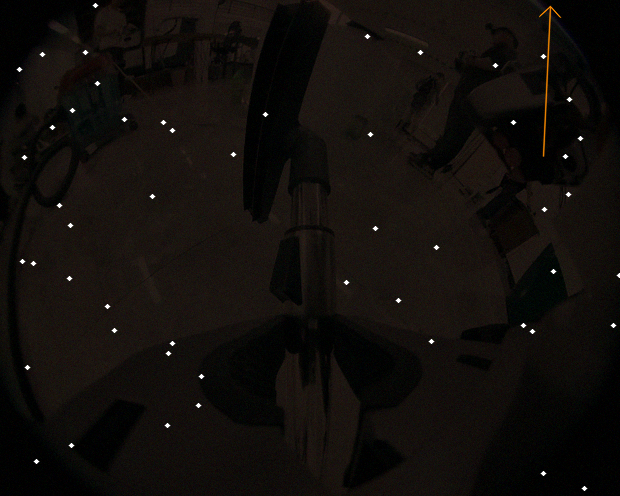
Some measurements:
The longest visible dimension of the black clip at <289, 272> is 0.044 m.
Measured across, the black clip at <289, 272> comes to 0.019 m.
